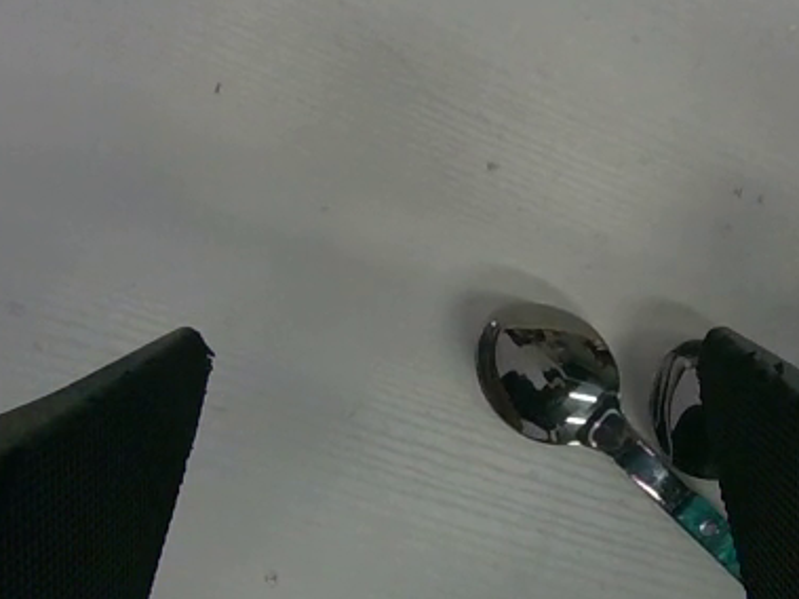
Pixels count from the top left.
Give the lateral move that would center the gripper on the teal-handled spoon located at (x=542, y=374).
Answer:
right: 2.5 centimetres
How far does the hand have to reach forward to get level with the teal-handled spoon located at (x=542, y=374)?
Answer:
about 5.8 centimetres
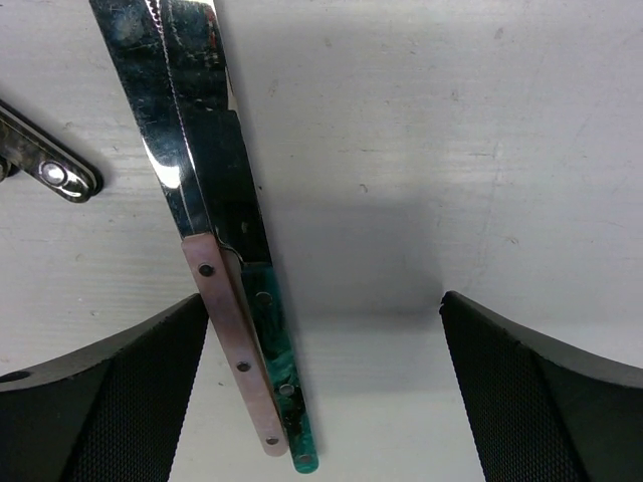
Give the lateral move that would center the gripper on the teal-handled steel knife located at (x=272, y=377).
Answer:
left: 2.2 centimetres
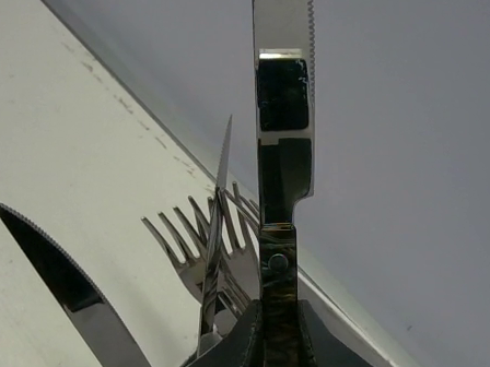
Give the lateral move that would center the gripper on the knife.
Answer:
left: 8.8 centimetres
